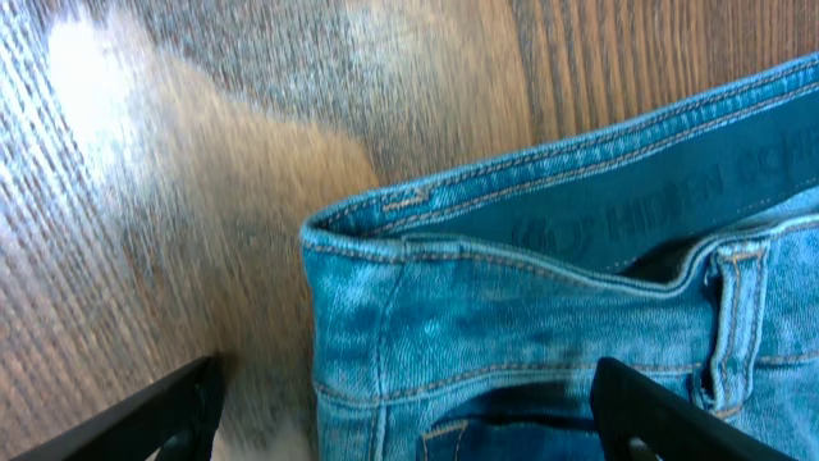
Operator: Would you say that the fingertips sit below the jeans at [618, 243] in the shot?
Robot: Yes
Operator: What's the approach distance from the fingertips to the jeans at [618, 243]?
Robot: 3.1 centimeters
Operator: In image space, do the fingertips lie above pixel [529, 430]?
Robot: Yes
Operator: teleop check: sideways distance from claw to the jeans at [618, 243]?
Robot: Right 5.9 centimeters
